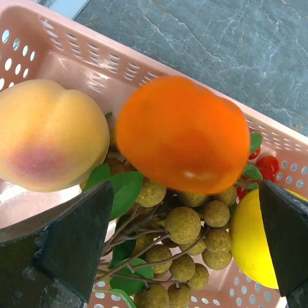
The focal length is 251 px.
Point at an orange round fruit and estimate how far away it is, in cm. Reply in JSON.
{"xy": [182, 133], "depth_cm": 13.8}
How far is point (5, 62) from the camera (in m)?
0.166
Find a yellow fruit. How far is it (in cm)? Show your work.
Position in the image: (254, 239)
Endpoints: (240, 201), (257, 281)
Size in pixels = sqrt((257 - 240)^2 + (281 - 201)^2) = 82 px
Physical size ≈ 6.4 cm
Distance from the camera = focal length * physical size / size in pixels = 251 * 6.4 / 82 = 19.6 cm
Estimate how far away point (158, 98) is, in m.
0.143
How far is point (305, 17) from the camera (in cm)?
29.5
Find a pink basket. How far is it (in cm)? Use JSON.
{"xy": [303, 152], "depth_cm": 25.1}
